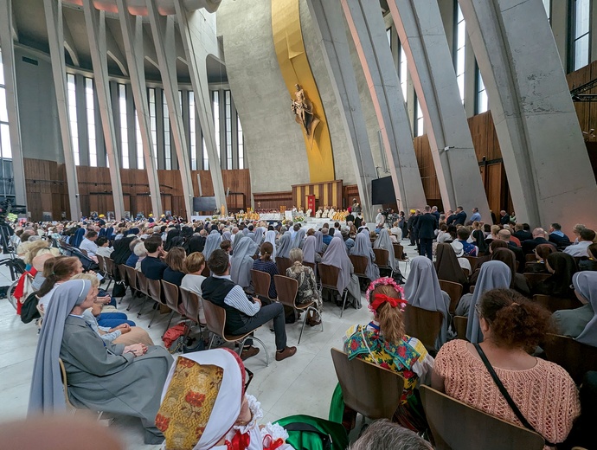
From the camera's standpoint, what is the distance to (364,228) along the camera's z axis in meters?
6.09

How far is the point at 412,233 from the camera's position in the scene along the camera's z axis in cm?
1080

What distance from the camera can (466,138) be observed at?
9.85m

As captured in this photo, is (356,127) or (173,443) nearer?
(173,443)

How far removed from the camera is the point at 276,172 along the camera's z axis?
2486 cm

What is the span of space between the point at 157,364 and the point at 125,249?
167 inches

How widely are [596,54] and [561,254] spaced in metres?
10.0

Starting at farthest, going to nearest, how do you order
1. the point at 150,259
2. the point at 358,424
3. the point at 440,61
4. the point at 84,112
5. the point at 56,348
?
the point at 84,112, the point at 440,61, the point at 150,259, the point at 358,424, the point at 56,348

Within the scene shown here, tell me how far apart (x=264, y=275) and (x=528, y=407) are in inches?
131

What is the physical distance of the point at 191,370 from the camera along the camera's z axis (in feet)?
3.68

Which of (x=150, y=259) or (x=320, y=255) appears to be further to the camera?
(x=320, y=255)

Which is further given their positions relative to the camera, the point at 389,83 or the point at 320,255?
the point at 389,83

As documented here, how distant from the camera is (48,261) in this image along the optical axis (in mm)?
2895

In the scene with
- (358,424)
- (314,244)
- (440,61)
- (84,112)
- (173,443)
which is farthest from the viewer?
(84,112)

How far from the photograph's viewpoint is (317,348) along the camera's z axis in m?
3.54

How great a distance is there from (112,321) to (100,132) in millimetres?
27294

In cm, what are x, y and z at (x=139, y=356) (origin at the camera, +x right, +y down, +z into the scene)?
(-125, 103, 225)

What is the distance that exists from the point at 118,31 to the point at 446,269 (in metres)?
29.4

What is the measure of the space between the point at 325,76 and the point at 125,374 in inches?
828

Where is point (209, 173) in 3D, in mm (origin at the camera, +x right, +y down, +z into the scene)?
(-8544, -4959, 27484)

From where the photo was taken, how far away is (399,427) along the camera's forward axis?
0.73 meters

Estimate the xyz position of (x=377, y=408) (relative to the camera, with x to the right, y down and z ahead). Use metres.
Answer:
(0.49, 1.14, 1.77)

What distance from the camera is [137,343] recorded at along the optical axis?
2.39 m
